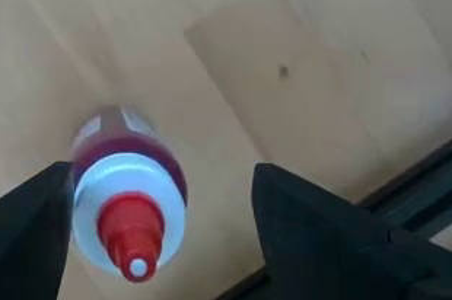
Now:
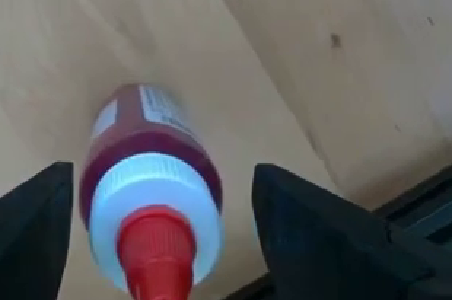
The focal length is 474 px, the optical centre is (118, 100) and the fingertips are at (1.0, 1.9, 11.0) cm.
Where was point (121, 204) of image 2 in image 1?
[103, 190]
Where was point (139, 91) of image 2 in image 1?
[120, 108]
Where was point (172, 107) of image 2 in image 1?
[145, 124]
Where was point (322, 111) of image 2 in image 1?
[274, 132]
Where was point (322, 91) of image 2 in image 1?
[274, 114]
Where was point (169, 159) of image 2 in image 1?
[144, 159]
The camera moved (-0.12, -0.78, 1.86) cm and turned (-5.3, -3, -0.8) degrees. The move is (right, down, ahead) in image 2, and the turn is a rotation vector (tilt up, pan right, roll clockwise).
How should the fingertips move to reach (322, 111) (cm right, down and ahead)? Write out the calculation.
Match in image 1: (274, 132)
Lens distortion: small
Corrected for the turn = (274, 132) rotated by (5.3, 3, 0.8) degrees = (301, 91)
Shift in x = 301 − 322 = -21 px
Pixels from centre = 301 − 118 = 183 px
Depth = (focal length × move right − pixels from centre × move ahead) ÷ shift = (474 × (-0.12) − 183 × 1.86) ÷ (-21) = (-56.88 − 340.38) ÷ (-21) = -397.26 ÷ (-21) = 18.9 cm
Right of the camera = (x − centre x) × depth ÷ focal length = (322 − 118) × 18.9 ÷ 474 = 8.1 cm
Down from the camera = (y − centre y) × depth ÷ focal length = (111 − 100) × 18.9 ÷ 474 = 0.4 cm
Offset = (right, down, depth) − fingertips = (8.1, 0.4, 18.9) − (1.0, 1.9, 11.0) = (7.1, -1.5, 7.9) cm
Would the fingertips close on that exact spot? no
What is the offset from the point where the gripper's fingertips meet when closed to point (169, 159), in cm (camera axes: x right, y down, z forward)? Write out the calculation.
Match in image 1: (144, 159)
Lens distortion: small
Corrected for the turn = (144, 159) rotated by (5.3, 3, 0.8) degrees = (168, 116)
Shift in y = 116 − 159 = -43 px
Pixels from centre = 116 − 100 = 16 px
Depth = (focal length × move down − pixels from centre × move ahead) ÷ shift = (474 × (-0.78) − 16 × 1.86) ÷ (-43) = (-369.72 − 29.76) ÷ (-43) = -399.48 ÷ (-43) = 9.3 cm
Right of the camera = (x − centre x) × depth ÷ focal length = (169 − 118) × 9.3 ÷ 474 = 1.0 cm
Down from the camera = (y − centre y) × depth ÷ focal length = (159 − 100) × 9.3 ÷ 474 = 1.2 cm
Offset = (right, down, depth) − fingertips = (1.0, 1.2, 9.3) − (1.0, 1.9, 11.0) = (0.0, -0.7, -1.7) cm
Would the fingertips close on that exact spot? maybe
